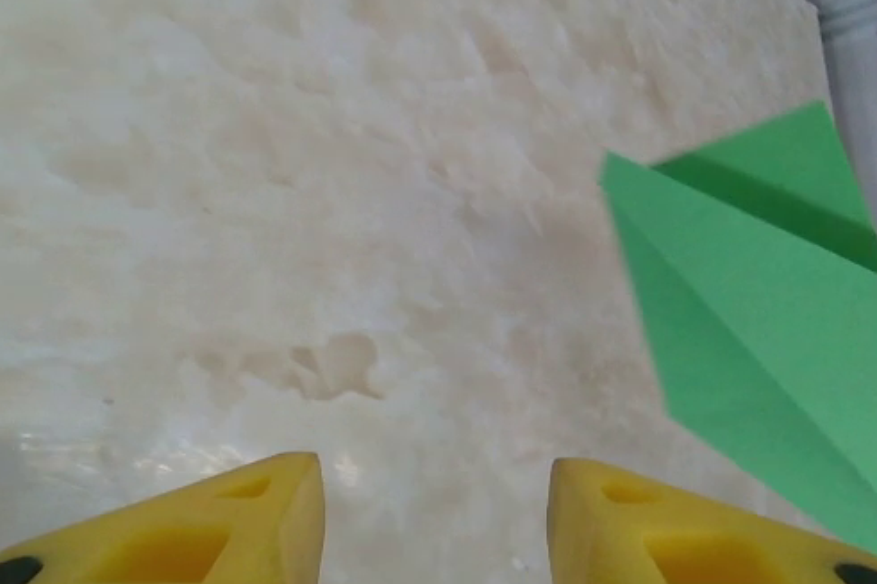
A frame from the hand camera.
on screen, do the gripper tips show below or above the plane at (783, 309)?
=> below
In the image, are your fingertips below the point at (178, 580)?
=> no
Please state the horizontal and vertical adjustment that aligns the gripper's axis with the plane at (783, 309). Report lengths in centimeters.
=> right: 11.9 / down: 5.6
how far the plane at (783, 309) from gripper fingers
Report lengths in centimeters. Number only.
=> 18.9
